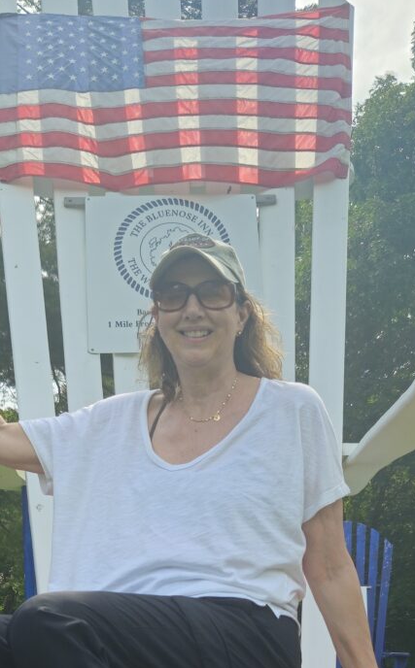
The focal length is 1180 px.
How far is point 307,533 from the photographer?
5.72 feet

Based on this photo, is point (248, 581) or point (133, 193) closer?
point (248, 581)

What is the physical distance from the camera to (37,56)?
3.27 meters

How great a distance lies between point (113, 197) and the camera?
3.18 metres

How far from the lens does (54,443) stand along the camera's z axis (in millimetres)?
1805

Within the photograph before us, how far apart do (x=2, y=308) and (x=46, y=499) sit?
18.4ft

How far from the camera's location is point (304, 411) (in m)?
1.76

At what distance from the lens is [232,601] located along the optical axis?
1545 mm

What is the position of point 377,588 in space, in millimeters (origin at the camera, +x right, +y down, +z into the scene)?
(1073, 1609, 7374)

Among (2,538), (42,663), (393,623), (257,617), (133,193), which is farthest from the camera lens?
(393,623)

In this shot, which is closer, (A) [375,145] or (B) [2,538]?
(B) [2,538]

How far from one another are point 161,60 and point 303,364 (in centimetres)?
1050

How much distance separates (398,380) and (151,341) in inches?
468

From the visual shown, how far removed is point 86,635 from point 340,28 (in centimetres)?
245

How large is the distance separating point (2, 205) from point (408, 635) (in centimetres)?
1093

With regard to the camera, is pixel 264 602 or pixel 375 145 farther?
pixel 375 145

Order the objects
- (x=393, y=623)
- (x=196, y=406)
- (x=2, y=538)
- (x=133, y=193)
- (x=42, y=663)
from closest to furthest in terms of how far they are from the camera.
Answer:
1. (x=42, y=663)
2. (x=196, y=406)
3. (x=133, y=193)
4. (x=2, y=538)
5. (x=393, y=623)

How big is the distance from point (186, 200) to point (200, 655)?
1.97 meters

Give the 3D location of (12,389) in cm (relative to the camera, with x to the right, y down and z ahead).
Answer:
(-159, 46, 954)

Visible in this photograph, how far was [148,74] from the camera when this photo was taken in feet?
11.0

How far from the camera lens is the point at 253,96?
11.0 feet

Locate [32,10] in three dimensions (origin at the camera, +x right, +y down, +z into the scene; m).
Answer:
(-1.57, -2.90, 10.67)

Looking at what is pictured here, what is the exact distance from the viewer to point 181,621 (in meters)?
1.45
